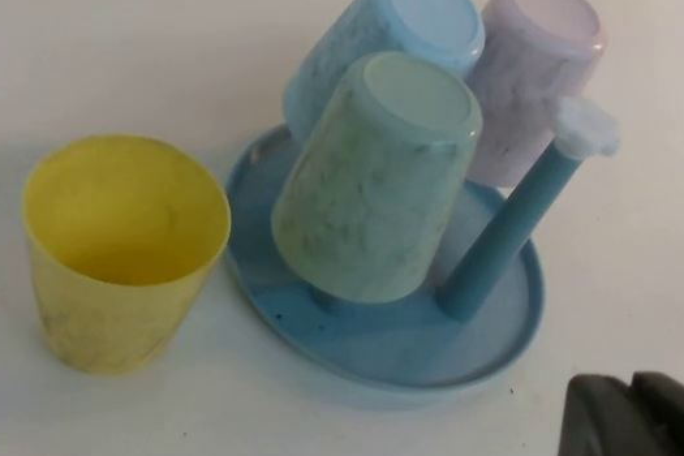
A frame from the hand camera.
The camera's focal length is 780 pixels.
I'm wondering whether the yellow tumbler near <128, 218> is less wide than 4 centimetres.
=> no
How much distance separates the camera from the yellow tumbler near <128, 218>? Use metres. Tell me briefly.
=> The yellow tumbler near <128, 218> is at a depth of 0.366 metres.
